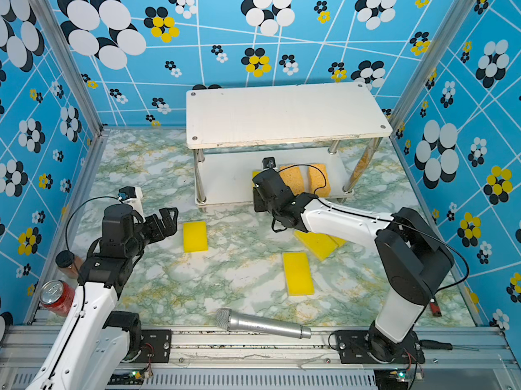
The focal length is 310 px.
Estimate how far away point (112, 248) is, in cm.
60.6
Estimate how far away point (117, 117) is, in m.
1.239
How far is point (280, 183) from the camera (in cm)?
72.1
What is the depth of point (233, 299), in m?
0.826
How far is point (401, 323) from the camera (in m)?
0.589
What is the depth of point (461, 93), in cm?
90.5
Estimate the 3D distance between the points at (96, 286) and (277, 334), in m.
0.466
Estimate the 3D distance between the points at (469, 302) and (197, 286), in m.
0.760
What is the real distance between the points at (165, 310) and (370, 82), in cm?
100.5
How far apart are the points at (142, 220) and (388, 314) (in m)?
0.555
